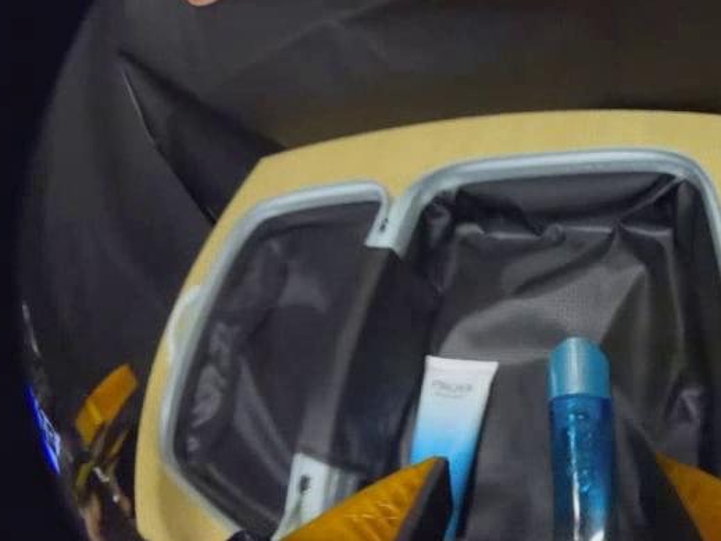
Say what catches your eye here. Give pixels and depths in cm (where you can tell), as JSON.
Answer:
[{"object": "blue bottle", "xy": [582, 462]}, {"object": "white-and-blue tube", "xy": [457, 415], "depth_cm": 26.0}, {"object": "suitcase", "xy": [545, 177], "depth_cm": 29.4}]

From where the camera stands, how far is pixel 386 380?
271 millimetres

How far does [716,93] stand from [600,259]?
298 mm

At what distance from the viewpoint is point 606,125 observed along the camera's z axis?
0.392m

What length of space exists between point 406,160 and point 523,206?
8.87 inches

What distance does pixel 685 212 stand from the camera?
0.236 meters

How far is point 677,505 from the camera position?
3.08 inches

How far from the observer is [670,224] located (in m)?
0.253

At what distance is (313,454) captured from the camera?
9.12 inches

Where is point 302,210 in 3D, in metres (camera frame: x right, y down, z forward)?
(-0.062, -0.066, 0.439)

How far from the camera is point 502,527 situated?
0.208 metres

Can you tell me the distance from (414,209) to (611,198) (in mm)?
148

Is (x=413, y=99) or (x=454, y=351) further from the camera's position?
(x=413, y=99)

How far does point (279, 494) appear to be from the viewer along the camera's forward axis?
29.8 cm

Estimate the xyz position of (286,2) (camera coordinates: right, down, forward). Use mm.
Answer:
(-146, -389, 485)

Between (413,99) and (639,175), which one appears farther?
(413,99)

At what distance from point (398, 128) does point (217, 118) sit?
0.384 m

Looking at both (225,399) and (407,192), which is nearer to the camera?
(407,192)
